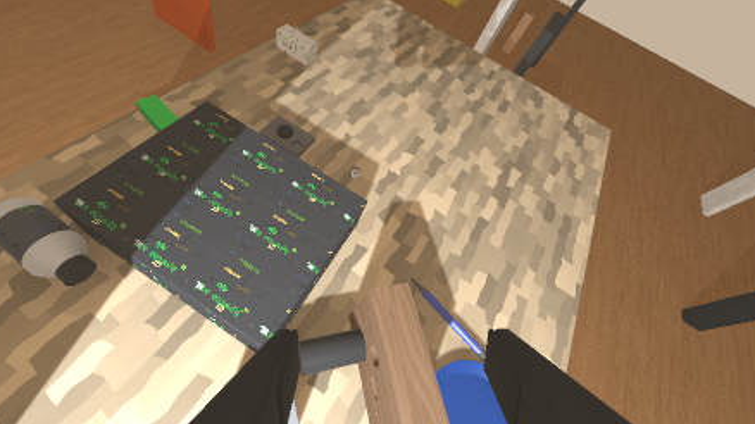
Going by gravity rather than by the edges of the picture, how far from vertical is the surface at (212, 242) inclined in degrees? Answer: 90
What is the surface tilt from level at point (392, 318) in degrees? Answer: 0
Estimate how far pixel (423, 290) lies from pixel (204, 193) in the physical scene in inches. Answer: 11.6
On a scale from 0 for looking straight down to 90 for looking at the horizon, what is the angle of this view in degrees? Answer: 34
